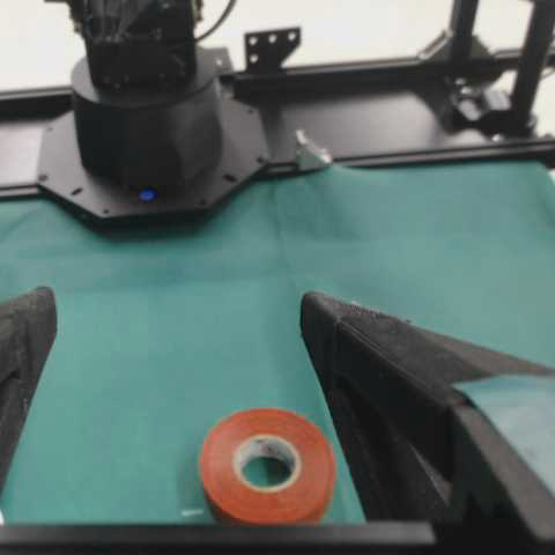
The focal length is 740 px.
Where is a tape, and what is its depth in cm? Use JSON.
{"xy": [252, 434], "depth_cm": 41.8}
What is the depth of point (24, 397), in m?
0.145
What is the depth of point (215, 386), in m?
0.470
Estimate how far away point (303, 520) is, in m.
0.378
